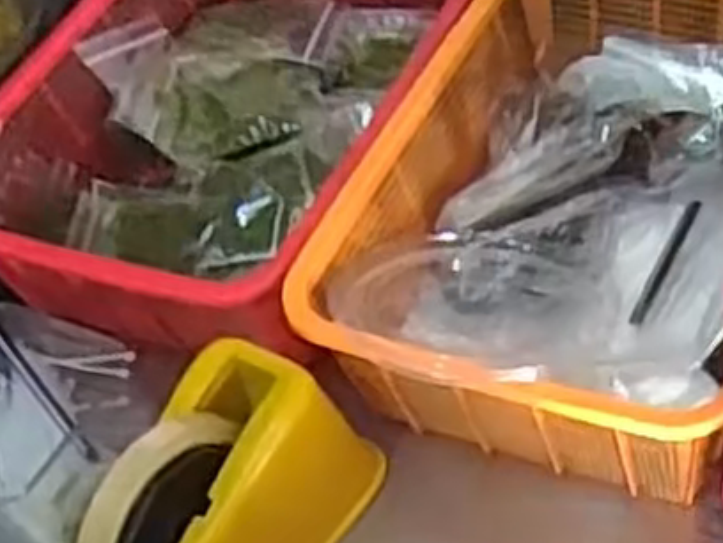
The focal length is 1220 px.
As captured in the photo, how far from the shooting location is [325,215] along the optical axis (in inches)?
24.14

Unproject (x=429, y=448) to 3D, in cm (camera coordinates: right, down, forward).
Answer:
(3.6, 9.2, 63.2)

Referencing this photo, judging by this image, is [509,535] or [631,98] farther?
[631,98]

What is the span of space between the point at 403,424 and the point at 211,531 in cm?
13.0

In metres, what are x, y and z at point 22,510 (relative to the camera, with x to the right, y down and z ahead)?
(-0.160, 0.116, 0.620)

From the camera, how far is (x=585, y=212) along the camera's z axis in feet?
2.135

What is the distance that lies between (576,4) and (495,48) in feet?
0.210

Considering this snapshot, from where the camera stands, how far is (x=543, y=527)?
624 millimetres

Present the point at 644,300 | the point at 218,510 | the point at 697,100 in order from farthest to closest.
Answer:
1. the point at 697,100
2. the point at 644,300
3. the point at 218,510

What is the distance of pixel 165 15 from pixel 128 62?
0.180 ft

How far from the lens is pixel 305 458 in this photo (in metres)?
0.570

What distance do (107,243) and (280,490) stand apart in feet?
0.863

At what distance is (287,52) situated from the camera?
2.583 feet

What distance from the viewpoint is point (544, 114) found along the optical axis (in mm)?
699

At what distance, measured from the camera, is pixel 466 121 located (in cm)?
69.3

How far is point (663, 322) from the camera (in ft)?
2.016

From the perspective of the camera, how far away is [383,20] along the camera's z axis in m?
0.817

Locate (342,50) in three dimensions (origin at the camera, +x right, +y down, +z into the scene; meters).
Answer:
(-0.010, -0.140, 0.800)

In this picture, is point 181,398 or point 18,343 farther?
point 18,343

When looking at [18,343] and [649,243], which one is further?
[18,343]

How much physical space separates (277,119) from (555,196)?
211 millimetres

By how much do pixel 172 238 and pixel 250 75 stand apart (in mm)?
121

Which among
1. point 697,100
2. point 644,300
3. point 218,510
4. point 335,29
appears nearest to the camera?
point 218,510
